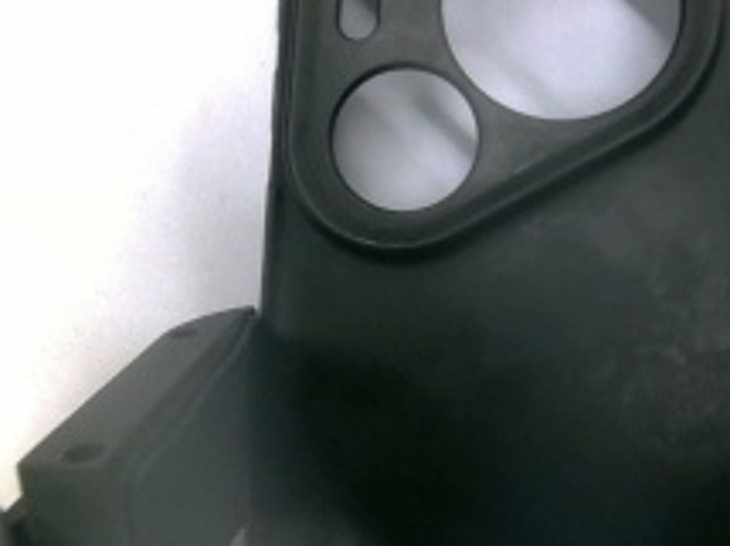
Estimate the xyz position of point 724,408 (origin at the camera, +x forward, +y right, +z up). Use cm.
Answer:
(7.3, 3.8, -1.4)

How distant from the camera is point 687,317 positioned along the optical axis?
0.244 ft

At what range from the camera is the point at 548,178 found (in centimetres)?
7.6

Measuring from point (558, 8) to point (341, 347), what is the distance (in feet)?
0.190

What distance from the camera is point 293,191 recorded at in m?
0.083

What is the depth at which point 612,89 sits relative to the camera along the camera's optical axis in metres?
0.100

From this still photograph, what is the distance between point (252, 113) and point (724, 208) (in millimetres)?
65

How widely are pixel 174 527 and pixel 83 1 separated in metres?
0.079

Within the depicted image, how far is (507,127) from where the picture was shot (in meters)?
0.077

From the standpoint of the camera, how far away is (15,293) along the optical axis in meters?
0.113

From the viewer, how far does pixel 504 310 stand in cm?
7.8

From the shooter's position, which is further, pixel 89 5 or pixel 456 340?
pixel 89 5

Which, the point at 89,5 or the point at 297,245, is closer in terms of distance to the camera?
the point at 297,245

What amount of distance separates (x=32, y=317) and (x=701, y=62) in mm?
94

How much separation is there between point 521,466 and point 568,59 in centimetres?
5.7

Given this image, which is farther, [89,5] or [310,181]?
[89,5]

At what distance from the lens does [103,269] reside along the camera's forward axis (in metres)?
0.111

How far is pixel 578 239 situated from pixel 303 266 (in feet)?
0.099

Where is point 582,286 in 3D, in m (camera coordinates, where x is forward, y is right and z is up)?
(0.076, 0.023, -0.001)

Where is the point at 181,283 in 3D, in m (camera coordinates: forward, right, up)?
(0.109, -0.025, -0.002)

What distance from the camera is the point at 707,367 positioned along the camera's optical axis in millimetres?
74
